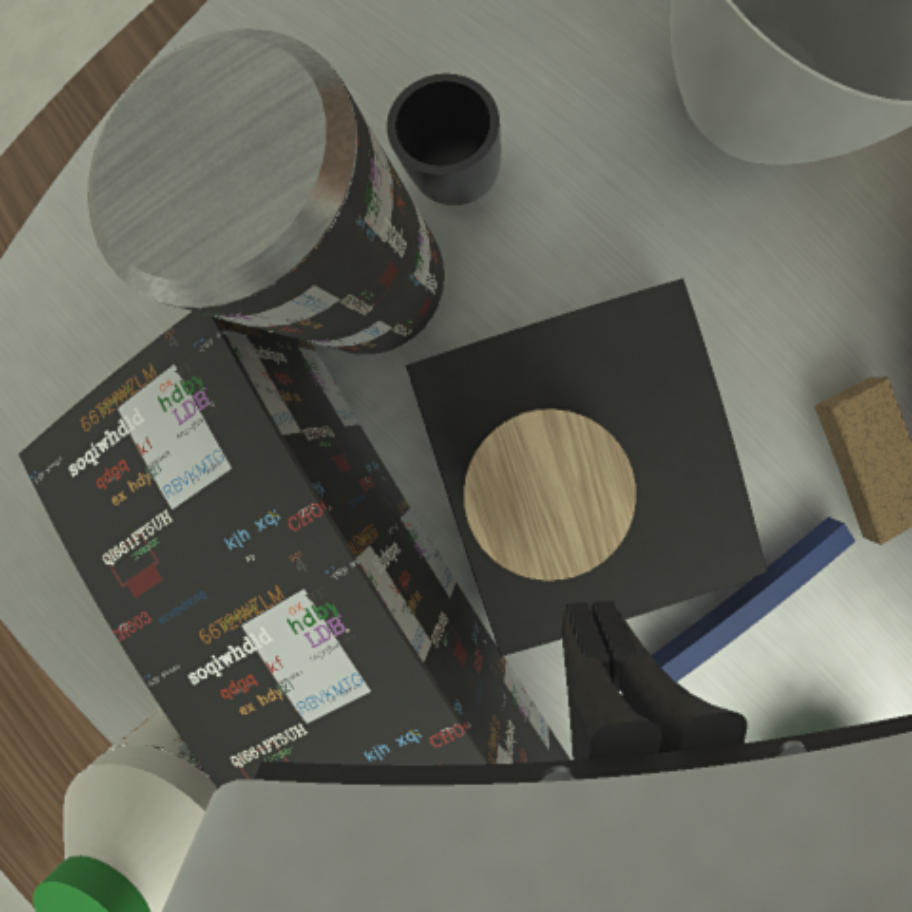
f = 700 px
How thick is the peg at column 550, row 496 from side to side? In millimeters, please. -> about 45 mm
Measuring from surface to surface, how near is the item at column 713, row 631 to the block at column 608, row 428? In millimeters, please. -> about 9 mm
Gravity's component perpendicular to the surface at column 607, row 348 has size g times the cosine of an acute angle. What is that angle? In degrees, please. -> about 0°
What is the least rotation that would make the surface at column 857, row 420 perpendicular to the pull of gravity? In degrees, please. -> about 0°
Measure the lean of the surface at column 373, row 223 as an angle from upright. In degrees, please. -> about 0°
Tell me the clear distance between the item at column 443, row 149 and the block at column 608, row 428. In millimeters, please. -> about 49 mm
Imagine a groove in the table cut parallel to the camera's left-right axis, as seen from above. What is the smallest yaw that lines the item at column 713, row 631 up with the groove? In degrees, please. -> about 38°
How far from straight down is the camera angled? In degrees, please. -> about 7°
